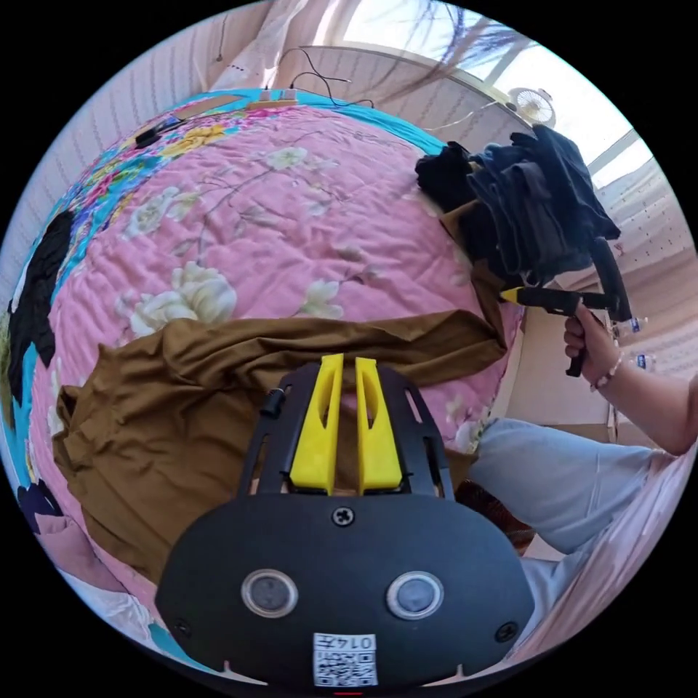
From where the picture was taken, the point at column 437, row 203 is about 0.359 m away.
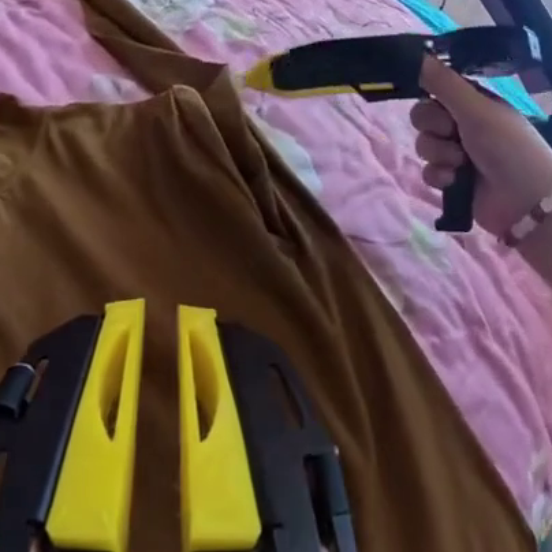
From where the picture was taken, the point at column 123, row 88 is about 0.298 m away.
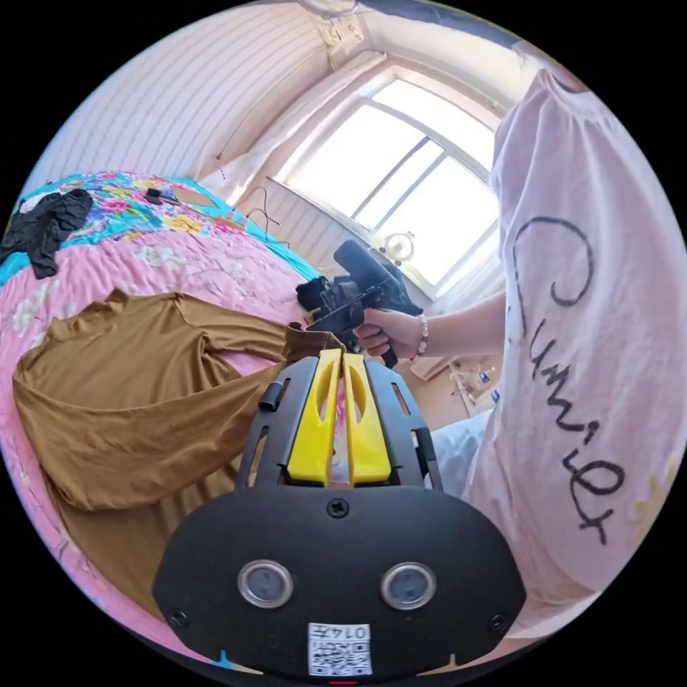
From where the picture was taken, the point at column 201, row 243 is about 0.626 m away.
